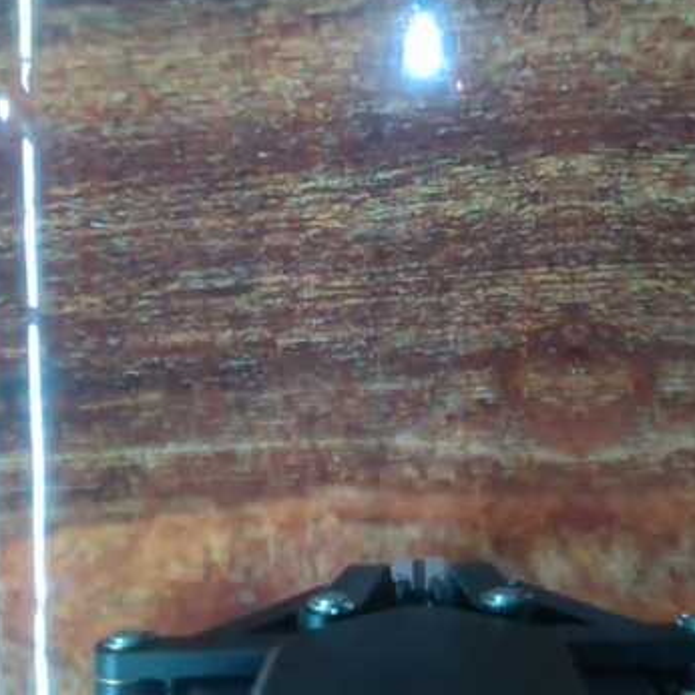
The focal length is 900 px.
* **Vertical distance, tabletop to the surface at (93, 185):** 0.0 inches
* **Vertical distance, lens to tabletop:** 10.9 inches
